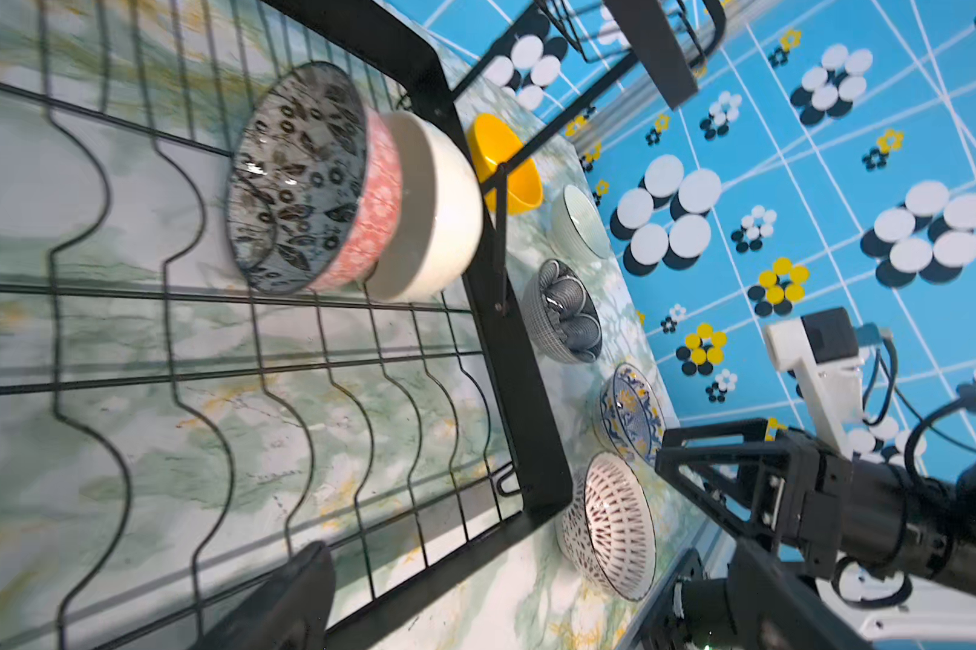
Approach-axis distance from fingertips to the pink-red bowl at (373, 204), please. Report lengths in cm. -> 14 centimeters
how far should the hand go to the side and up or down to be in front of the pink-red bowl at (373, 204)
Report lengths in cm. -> left 7 centimeters / up 5 centimeters
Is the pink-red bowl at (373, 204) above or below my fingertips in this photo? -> above
